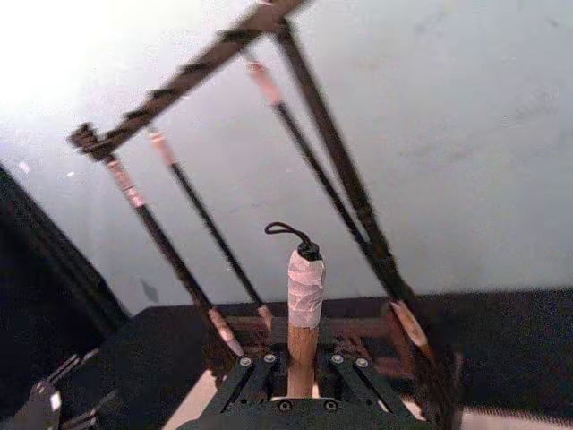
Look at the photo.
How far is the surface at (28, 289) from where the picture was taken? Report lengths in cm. 90.3 centimeters
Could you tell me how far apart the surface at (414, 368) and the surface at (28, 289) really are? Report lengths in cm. 100.2 centimeters
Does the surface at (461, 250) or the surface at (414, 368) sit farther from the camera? The surface at (461, 250)
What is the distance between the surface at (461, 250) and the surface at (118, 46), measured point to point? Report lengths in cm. 51.8 centimeters
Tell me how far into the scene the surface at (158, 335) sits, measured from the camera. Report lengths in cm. 74.4 centimeters
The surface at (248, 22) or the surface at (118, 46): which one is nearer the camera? The surface at (248, 22)
